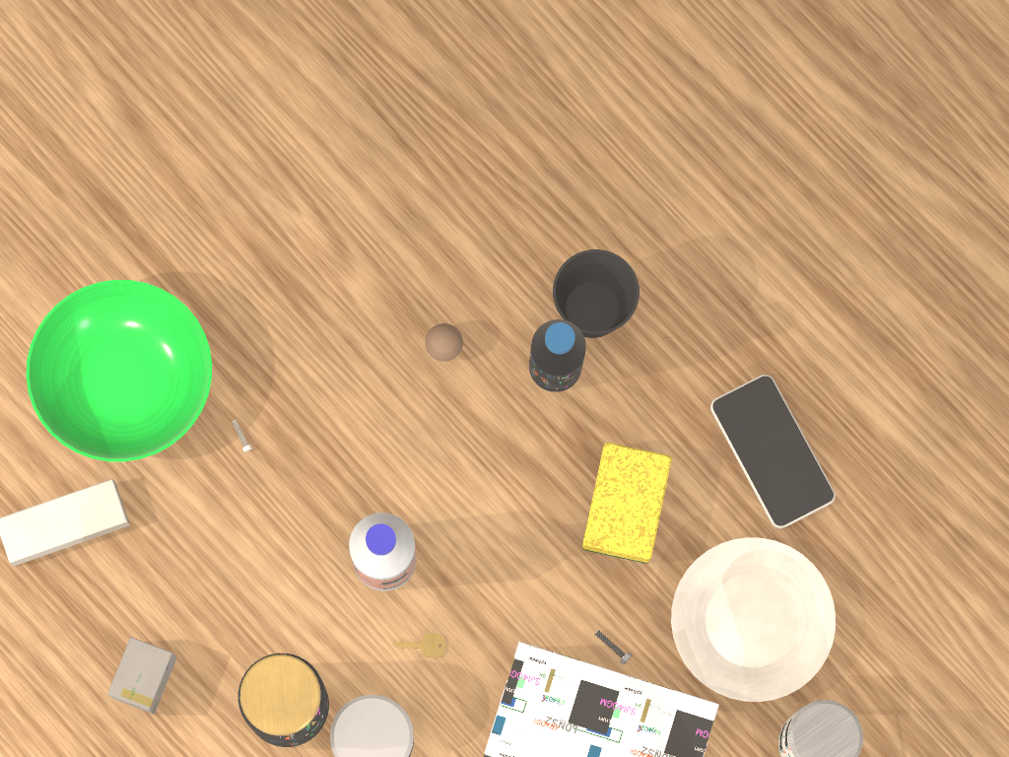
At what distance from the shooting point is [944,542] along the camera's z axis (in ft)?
10.453

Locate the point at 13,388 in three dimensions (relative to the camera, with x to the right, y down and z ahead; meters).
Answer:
(-0.514, 0.011, 3.202)

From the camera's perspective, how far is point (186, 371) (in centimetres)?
319.3

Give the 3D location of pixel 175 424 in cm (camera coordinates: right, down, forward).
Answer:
(-34.1, 4.7, 317.3)

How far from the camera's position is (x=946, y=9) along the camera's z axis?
10.810ft

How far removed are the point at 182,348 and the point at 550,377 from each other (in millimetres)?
389

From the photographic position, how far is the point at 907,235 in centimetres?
324.7

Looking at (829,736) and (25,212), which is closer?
(829,736)

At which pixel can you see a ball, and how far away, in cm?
(443, 342), 317.8 cm

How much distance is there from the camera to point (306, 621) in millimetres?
3161

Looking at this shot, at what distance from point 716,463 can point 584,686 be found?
0.935ft

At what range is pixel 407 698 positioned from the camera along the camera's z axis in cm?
314.8

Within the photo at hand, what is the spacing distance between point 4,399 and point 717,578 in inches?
30.18

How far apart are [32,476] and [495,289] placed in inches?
20.55

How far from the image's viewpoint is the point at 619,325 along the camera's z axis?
3138 mm

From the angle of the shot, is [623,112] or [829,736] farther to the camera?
[623,112]

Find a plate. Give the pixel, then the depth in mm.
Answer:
[753, 619], 3164 mm

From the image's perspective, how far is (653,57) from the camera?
3280mm
